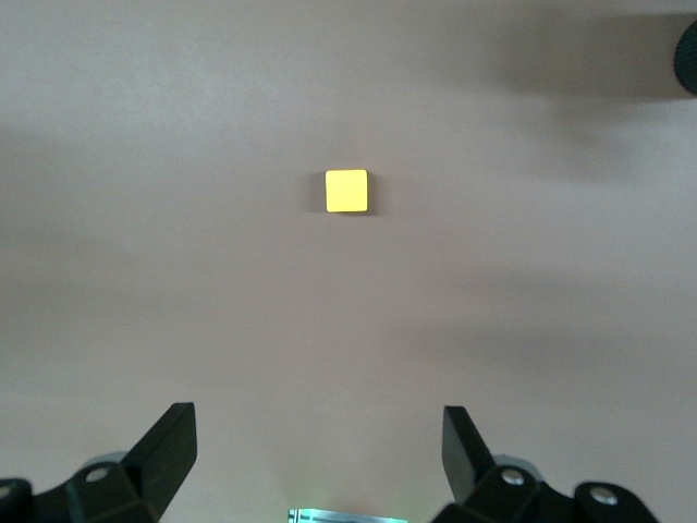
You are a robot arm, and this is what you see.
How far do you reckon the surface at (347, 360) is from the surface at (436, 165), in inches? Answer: Approx. 12.0 in.
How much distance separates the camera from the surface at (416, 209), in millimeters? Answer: Approx. 566 mm.
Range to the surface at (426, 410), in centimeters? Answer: Approx. 64.0 cm.
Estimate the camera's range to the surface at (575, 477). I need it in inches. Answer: Approx. 25.9 in.
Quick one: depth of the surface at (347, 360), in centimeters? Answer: Approx. 62.4 cm.
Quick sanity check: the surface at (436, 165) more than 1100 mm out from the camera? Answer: No.
